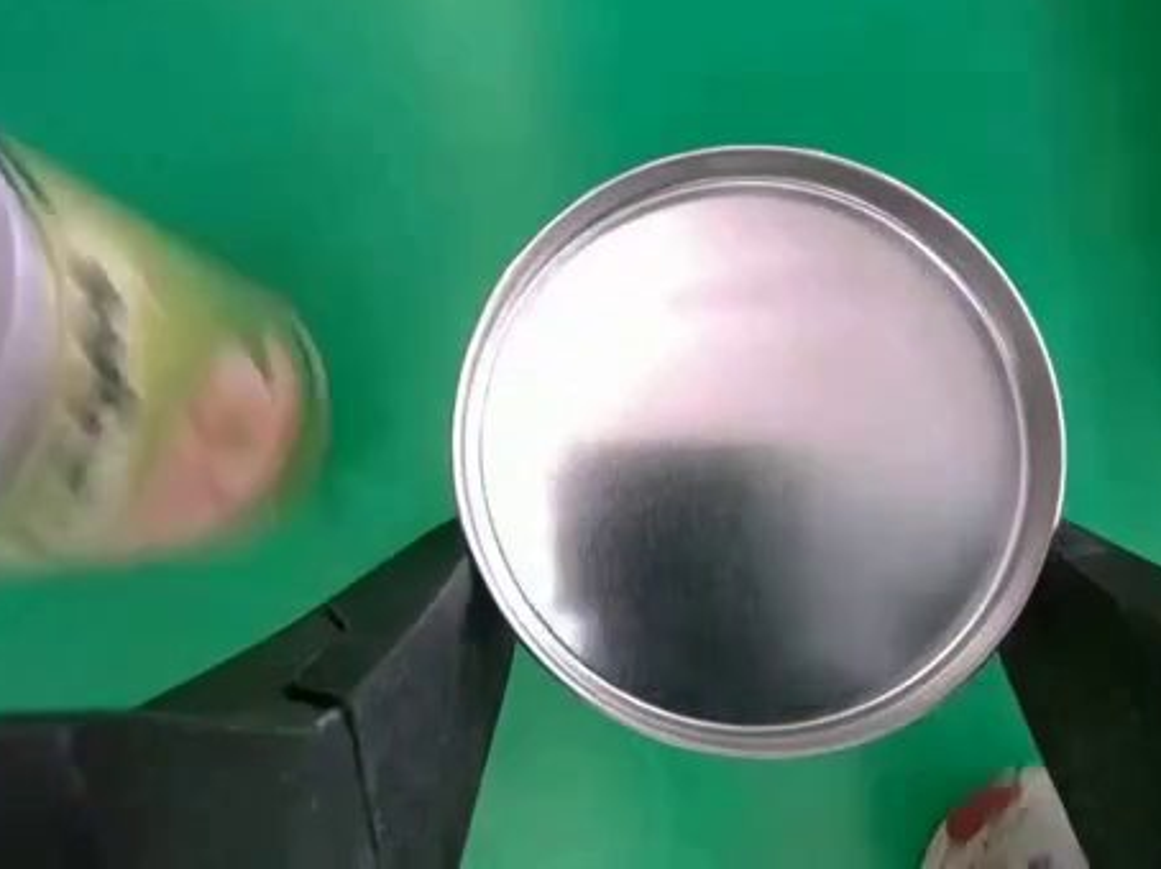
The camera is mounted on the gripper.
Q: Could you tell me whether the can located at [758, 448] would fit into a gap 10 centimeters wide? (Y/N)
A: Y.
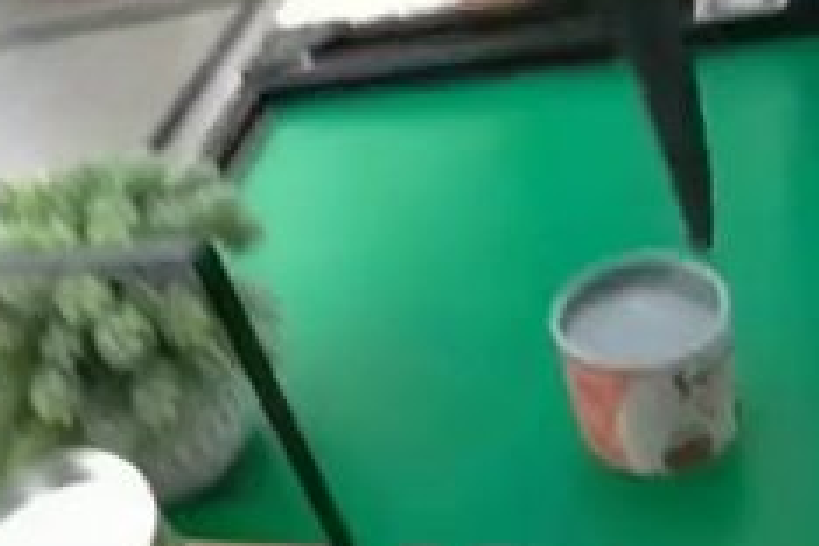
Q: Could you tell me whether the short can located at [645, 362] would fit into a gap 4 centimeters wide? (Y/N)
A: N.
